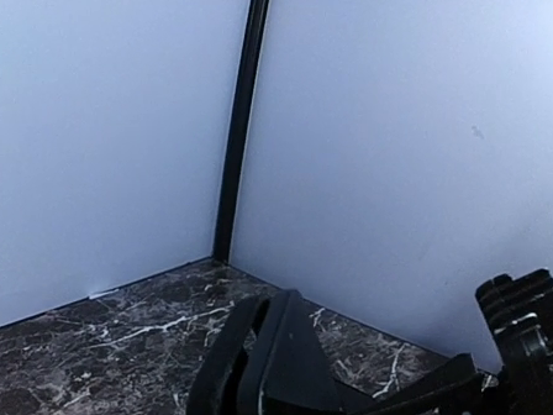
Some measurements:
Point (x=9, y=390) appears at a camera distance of 43.1 centimeters.
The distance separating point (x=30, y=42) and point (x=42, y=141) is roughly 15.1 centimeters.
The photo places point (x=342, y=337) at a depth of 71.0 centimeters.
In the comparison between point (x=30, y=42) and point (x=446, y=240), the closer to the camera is point (x=30, y=42).
